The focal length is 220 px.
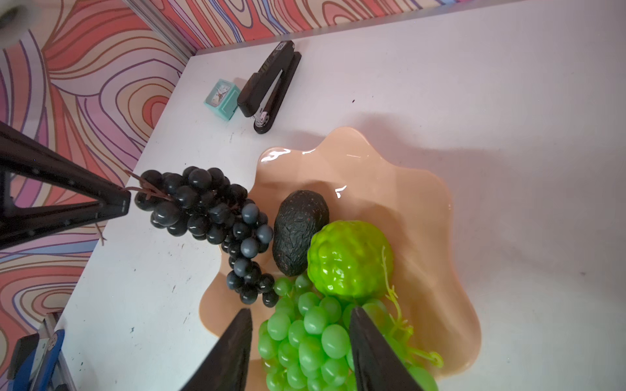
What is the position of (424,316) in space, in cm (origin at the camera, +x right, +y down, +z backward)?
(9.4, 8.7, -16.7)

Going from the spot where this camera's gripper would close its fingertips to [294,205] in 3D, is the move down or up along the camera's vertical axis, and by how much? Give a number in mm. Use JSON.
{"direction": "up", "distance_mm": 40}

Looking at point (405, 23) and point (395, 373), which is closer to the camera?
point (395, 373)

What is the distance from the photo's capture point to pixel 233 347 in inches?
2.78

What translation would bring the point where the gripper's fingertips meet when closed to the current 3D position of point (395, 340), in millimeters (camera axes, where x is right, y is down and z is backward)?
(60, 36, -43)

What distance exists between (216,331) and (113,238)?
435 millimetres

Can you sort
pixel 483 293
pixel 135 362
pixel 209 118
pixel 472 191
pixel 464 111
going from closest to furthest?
pixel 483 293 → pixel 472 191 → pixel 464 111 → pixel 135 362 → pixel 209 118

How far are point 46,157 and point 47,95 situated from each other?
530 mm

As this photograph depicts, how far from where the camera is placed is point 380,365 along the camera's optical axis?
6.5 centimetres

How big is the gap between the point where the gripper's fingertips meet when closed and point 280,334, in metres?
0.09

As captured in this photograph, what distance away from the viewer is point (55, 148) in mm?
483

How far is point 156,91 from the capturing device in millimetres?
613

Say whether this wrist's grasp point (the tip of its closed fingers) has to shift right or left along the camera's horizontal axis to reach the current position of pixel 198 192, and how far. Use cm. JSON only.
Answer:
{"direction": "left", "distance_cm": 8.7}

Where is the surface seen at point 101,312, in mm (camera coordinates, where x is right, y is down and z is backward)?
(-391, 217, -429)

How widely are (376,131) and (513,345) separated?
0.733 feet

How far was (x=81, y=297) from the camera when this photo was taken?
0.48m

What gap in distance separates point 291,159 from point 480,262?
0.668 ft

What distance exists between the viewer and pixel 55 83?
18.26 inches

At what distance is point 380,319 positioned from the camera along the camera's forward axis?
0.479 feet

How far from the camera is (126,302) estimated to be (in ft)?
1.32

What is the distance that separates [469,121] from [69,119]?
74.9cm

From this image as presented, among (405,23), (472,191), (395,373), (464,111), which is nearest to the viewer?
(395,373)

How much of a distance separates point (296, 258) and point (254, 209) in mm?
62

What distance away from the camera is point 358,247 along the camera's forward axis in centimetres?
16.8

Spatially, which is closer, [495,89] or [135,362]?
[495,89]

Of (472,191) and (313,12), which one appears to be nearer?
(472,191)

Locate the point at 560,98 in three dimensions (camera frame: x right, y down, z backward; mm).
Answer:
(239, -82, -202)
